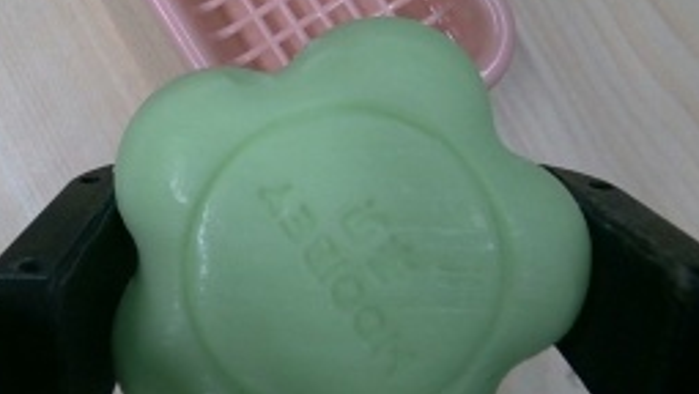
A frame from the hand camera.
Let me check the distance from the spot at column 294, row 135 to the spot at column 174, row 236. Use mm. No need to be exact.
19 mm
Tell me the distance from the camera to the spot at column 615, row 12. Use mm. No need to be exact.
206 mm
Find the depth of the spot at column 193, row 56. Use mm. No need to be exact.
158 mm
